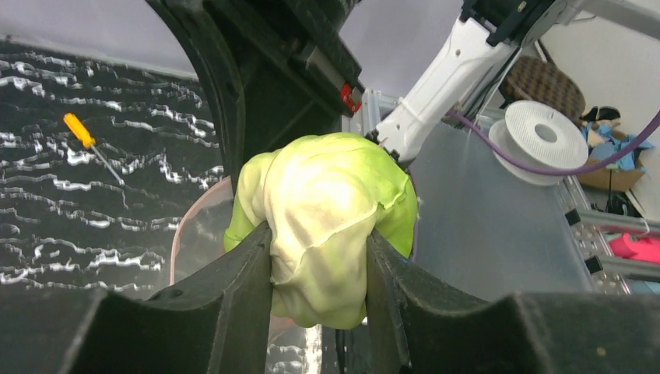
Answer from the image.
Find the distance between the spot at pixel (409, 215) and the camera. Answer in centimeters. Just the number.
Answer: 14.9
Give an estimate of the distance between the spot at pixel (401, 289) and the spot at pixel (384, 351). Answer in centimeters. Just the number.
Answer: 1.5
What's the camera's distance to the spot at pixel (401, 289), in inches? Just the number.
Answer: 3.1
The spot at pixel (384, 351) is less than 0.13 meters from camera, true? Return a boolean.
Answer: true
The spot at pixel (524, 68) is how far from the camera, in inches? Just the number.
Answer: 48.0
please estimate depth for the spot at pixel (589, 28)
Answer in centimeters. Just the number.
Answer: 237.2
